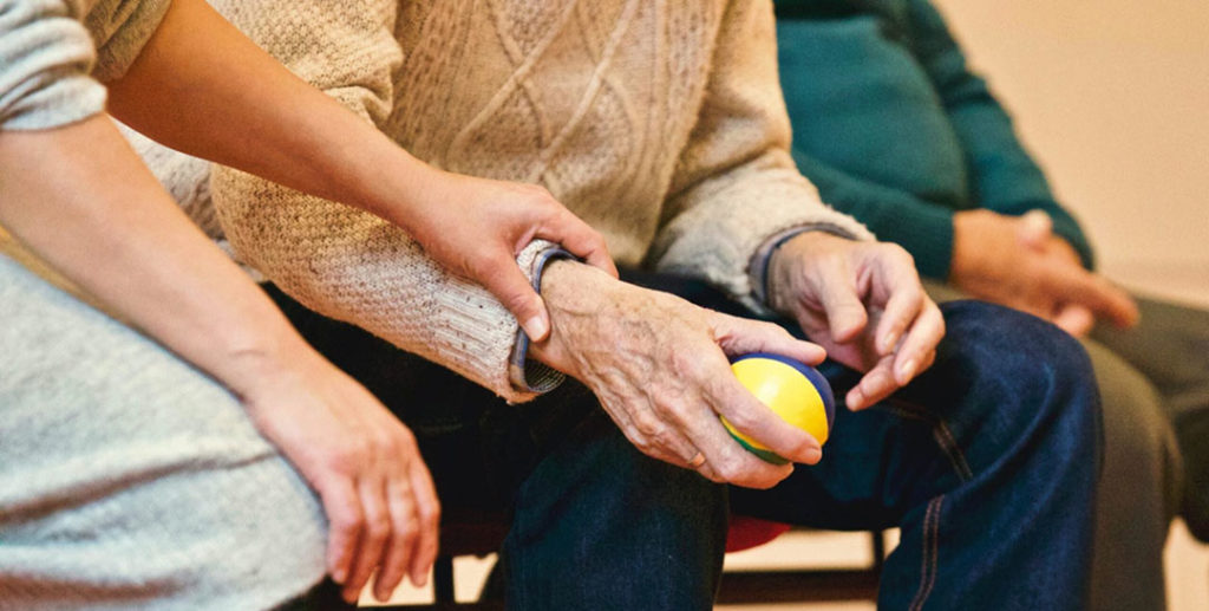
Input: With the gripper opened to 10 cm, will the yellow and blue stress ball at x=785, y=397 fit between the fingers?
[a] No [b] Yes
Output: [b]
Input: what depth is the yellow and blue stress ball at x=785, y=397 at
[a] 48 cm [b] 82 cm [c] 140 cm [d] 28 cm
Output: [b]
